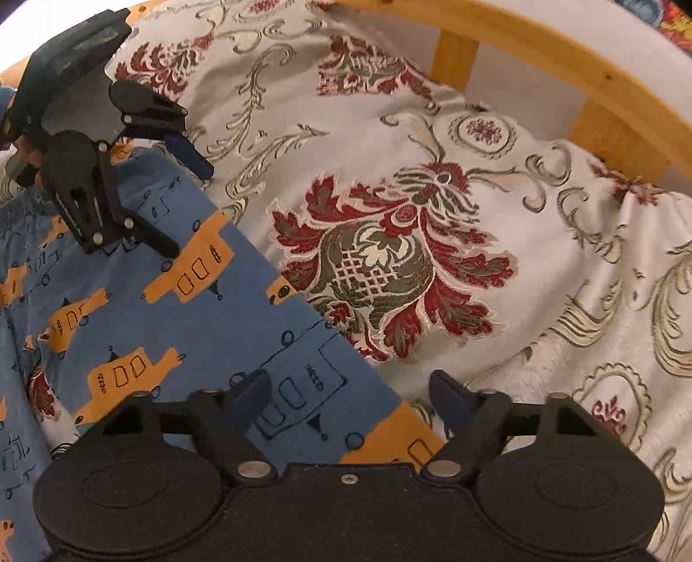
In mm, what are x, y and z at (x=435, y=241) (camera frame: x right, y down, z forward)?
(51, -34, 188)

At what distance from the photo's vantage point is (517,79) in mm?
273

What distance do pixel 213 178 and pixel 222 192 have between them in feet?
0.111

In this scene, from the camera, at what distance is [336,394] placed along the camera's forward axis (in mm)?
163

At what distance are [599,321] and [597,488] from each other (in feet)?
0.458

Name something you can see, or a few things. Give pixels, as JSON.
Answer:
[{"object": "wooden bed rail", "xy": [562, 52]}]

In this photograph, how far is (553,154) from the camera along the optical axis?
0.247 m

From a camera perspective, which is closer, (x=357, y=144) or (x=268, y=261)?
(x=268, y=261)

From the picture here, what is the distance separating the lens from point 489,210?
21.5 centimetres

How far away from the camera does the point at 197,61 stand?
270mm

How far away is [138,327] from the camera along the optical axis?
19.3 centimetres

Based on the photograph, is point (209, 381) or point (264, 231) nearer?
point (209, 381)

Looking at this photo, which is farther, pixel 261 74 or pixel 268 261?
pixel 261 74

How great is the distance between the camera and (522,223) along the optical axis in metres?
0.207

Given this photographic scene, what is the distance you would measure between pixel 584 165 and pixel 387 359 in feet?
0.908

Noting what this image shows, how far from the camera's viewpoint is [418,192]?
0.702 ft

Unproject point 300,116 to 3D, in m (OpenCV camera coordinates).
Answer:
(-0.049, -0.180, 0.283)

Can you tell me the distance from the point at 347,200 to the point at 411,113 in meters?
0.129
